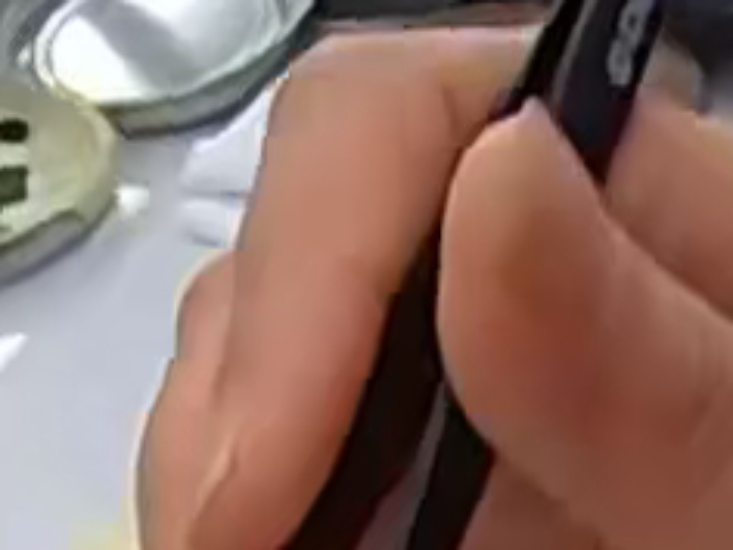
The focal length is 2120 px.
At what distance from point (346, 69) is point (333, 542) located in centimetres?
3.9

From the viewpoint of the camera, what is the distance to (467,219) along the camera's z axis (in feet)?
0.50

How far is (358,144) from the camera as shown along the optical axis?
0.566 ft

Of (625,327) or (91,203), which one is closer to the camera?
(625,327)

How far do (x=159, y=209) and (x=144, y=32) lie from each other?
0.265ft

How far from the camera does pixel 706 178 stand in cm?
18.8

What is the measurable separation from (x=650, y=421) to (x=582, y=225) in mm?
16

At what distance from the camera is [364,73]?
176mm

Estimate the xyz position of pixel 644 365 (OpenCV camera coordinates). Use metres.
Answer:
(0.021, 0.007, 0.159)

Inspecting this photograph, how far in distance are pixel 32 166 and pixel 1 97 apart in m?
0.02

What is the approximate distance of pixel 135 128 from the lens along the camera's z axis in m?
0.47

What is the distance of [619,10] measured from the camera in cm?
18.3

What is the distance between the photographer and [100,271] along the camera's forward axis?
1.399 ft

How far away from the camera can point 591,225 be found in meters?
0.16

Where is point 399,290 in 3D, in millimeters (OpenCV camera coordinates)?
(3, 1, 171)

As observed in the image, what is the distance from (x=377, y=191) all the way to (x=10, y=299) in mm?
258

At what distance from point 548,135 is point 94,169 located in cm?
30.4

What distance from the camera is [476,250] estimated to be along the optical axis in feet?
0.50

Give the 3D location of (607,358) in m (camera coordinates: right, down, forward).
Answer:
(0.018, 0.006, 0.158)
